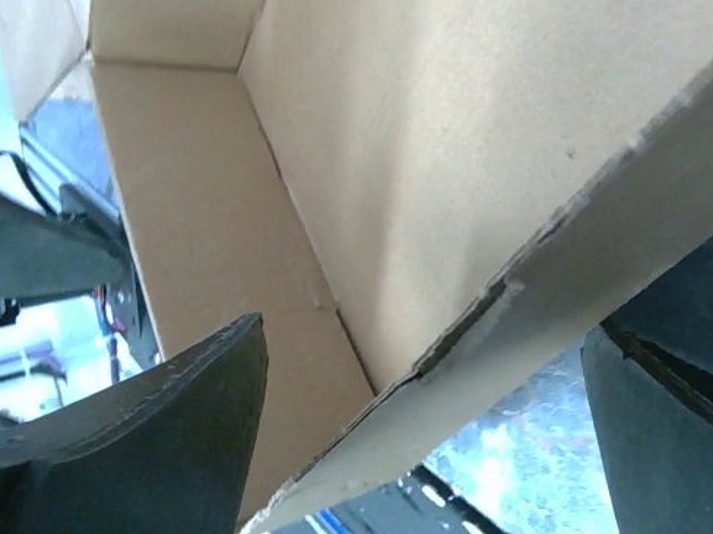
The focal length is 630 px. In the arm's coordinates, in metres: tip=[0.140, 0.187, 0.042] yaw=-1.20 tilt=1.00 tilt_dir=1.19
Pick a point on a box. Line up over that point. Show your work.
Box: pixel (453, 102)
Spot straight below the gripper: (516, 295)
Error right in the image ~ -0.021 m
Error up in the image ~ 0.050 m
Image right, in the arm's axes = (cos(yaw), sin(yaw)) = (cos(-1.20), sin(-1.20)) = (0.362, -0.932)
Image up, in the arm's axes = (-sin(yaw), cos(yaw)) = (0.932, 0.362)
Move = error right * image right + error up * image up = -0.021 * (0.362, -0.932) + 0.050 * (0.932, 0.362) = (0.039, 0.038) m
New position = tip + move = (0.140, 0.187) + (0.039, 0.038) = (0.179, 0.225) m
Length of the move = sqrt(0.039**2 + 0.038**2) = 0.054 m
Lined up to begin with (within 0.02 m)? 0.054 >= 0.02, so no
